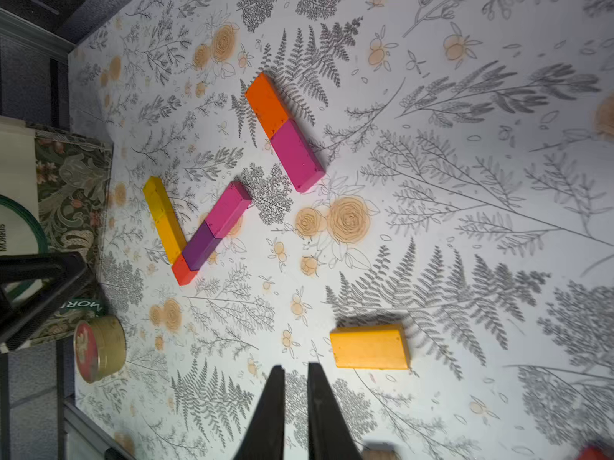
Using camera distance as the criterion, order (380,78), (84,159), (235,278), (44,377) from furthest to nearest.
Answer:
(44,377), (84,159), (235,278), (380,78)

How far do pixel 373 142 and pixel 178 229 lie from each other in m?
0.270

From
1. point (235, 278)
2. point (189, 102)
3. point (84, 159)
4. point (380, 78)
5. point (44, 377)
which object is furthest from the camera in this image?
point (44, 377)

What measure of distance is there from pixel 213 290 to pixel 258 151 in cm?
17.0

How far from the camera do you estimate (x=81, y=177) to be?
0.413m

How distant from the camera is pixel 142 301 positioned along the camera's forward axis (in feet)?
1.304

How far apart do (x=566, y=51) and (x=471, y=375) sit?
0.682 feet

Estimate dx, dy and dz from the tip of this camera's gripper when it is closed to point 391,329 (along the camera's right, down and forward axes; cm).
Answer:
(7.1, 2.2, 11.3)

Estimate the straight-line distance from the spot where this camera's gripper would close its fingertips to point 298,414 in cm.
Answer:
20.9

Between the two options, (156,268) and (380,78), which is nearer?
(380,78)

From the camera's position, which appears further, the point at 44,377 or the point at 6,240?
the point at 44,377

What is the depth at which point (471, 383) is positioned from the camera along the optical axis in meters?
0.194

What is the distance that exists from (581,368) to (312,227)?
0.662ft

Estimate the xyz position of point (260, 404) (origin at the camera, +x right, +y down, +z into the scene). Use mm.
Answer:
(-14, 48, 75)

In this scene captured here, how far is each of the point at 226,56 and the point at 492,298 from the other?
1.149 feet

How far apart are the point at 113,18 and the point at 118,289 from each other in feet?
1.452

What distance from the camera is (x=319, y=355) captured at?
25.2 cm

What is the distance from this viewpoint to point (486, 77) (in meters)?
0.188

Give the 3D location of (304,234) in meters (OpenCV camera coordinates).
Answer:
(-0.003, 0.004, 0.258)

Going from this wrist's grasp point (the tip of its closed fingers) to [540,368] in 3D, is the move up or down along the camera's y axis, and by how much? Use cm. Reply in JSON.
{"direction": "down", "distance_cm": 3.3}

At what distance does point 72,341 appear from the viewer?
1.833ft

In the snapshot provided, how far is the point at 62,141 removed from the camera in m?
0.389

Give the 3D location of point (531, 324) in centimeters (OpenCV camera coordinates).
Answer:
(14.7, 5.8, 17.8)

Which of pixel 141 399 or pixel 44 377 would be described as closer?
pixel 141 399

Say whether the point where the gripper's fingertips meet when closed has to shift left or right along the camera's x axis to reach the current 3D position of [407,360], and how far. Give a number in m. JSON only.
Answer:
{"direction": "right", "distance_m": 0.082}

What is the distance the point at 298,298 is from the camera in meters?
0.262

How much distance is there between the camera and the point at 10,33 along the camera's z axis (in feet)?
1.548
